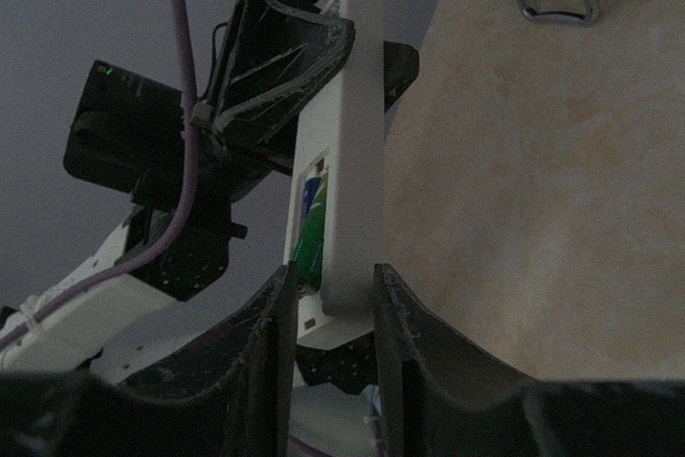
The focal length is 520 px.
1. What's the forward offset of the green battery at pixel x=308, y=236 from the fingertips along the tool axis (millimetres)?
Roughly 16 millimetres.
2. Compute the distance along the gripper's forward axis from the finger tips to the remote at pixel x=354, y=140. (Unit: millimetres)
48 millimetres in the pointing direction.
